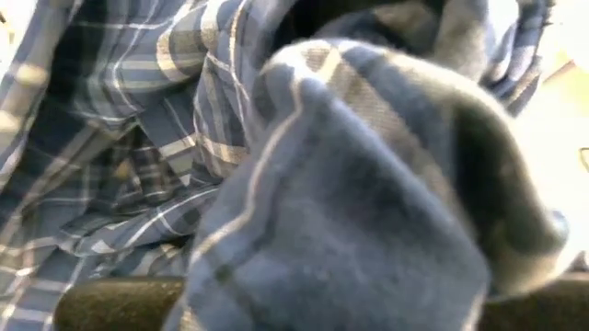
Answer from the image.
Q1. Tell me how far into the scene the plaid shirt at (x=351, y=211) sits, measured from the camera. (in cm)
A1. 6.2 cm.

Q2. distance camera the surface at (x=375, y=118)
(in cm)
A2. 6.6 cm.

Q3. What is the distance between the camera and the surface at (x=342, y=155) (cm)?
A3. 6.2 cm.

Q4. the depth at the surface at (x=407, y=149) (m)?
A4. 0.065 m.

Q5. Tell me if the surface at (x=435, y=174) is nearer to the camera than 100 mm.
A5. Yes.

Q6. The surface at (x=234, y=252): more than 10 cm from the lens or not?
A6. No.

